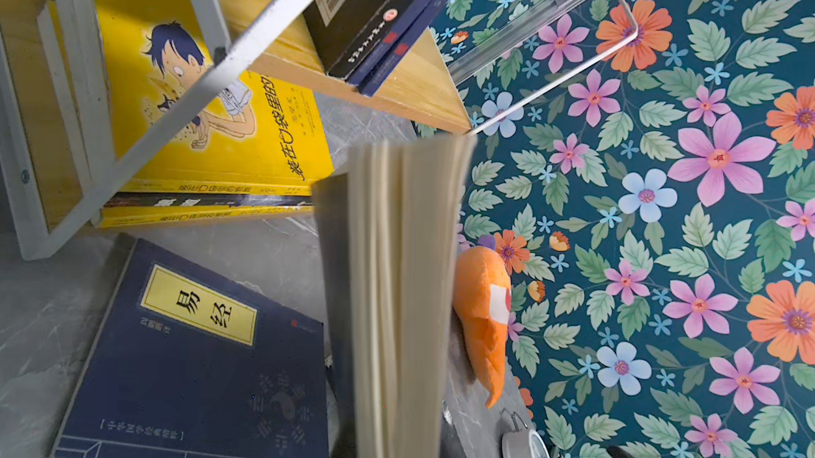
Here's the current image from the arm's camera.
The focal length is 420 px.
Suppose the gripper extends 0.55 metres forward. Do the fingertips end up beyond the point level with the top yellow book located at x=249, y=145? yes
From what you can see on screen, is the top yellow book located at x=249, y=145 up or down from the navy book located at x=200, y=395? up
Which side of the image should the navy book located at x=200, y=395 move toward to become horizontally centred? right
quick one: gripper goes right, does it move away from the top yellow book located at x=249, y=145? yes
